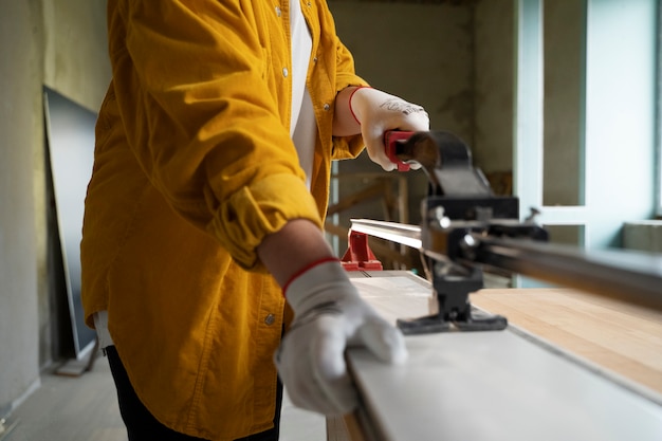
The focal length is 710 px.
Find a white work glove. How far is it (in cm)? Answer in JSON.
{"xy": [330, 340], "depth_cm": 74.1}
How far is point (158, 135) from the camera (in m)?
0.88
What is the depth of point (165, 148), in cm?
87.0
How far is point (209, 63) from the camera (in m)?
0.88
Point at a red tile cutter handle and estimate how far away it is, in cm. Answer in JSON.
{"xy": [393, 145], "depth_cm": 115.8}
